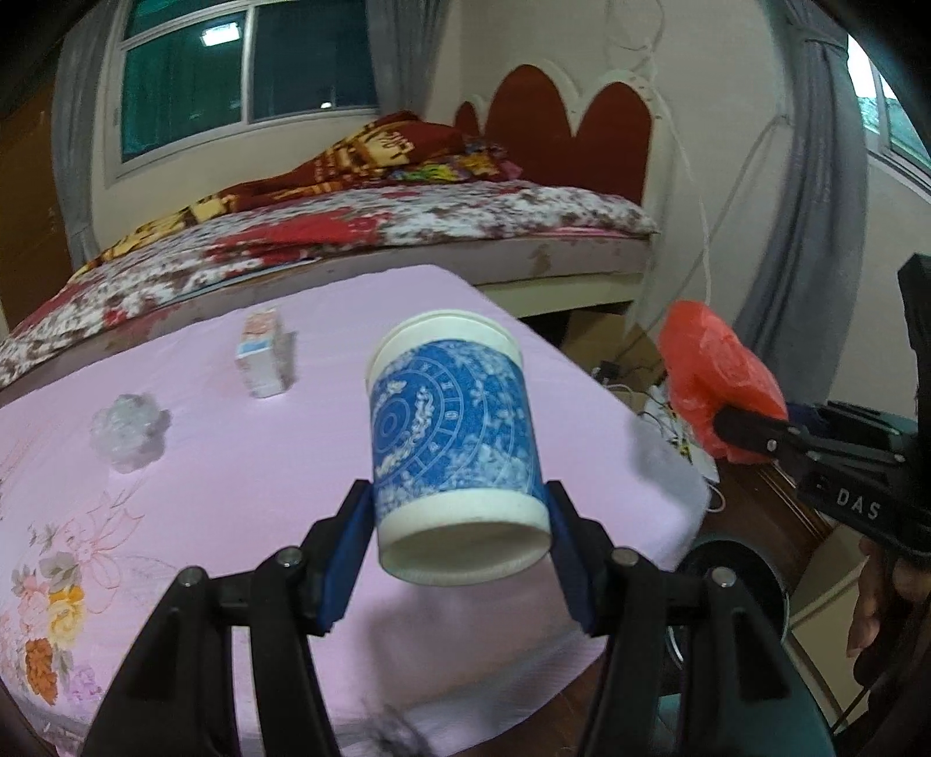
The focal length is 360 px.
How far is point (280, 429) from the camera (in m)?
0.279
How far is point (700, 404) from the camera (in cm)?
14.6
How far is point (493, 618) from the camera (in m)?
0.165
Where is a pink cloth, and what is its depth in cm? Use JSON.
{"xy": [437, 635], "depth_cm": 15.8}
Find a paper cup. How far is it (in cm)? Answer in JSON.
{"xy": [460, 498], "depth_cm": 8.6}
